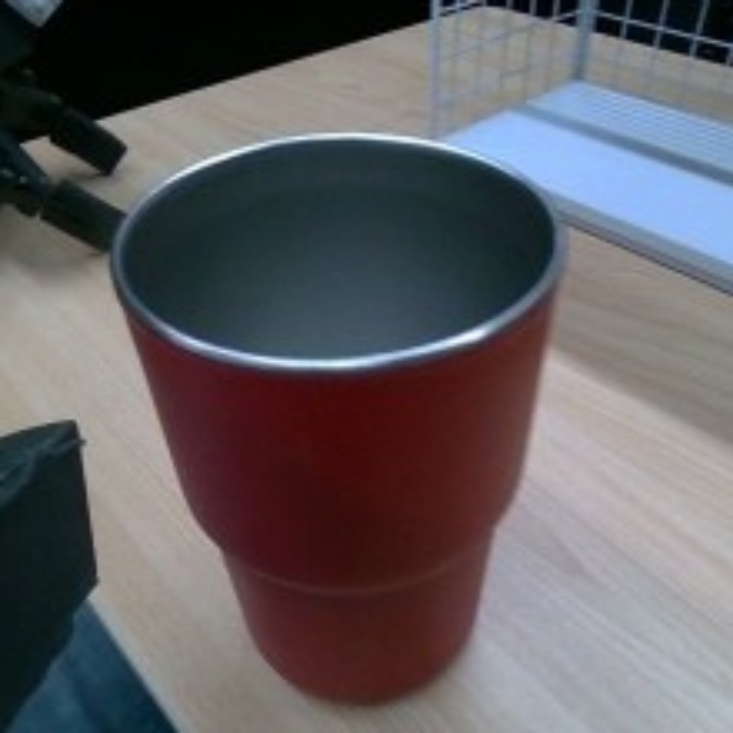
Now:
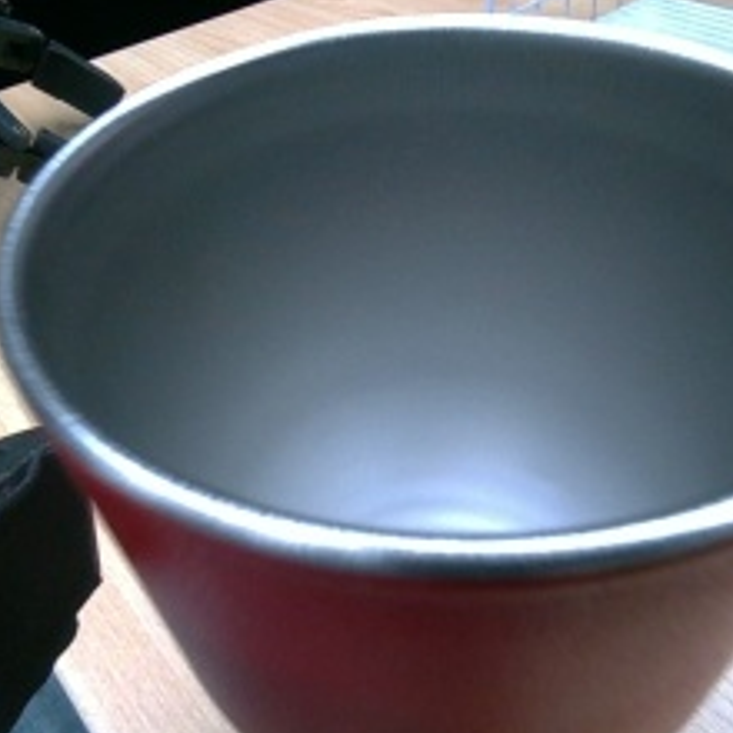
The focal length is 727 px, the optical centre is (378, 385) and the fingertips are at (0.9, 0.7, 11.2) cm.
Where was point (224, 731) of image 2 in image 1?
[202, 618]
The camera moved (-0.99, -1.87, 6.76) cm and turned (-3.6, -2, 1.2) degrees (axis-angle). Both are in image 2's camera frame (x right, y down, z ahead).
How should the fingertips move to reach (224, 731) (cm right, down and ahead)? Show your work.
Same point in image 1: (202, 618)
Lens distortion: small
Without the rotation = (202, 618) rotated by (3.6, 2, -1.2) degrees = (236, 570)
Shift in y = 570 - 731 = -161 px
Pixels from centre = 570 - 385 = 185 px
Depth = (focal length × move down - pixels from centre × move ahead) / shift = (727 × (-1.87) - 185 × 6.76) / (-161) = (-1359.49 - 1250.6) / (-161) = -2610.09 / (-161) = 16.2 cm
Right of the camera = (x - centre x) × depth / focal length = (224 - 378) × 16.2 / 727 = -3.4 cm
Down from the camera = (y - centre y) × depth / focal length = (731 - 385) × 16.2 / 727 = 7.7 cm
From the fingertips = (right, down, depth) - fingertips = (-3.4, 7.7, 16.2) - (0.9, 0.7, 11.2) = (-4.3, 7.0, 5.0) cm
Would the fingertips close on that exact spot? no
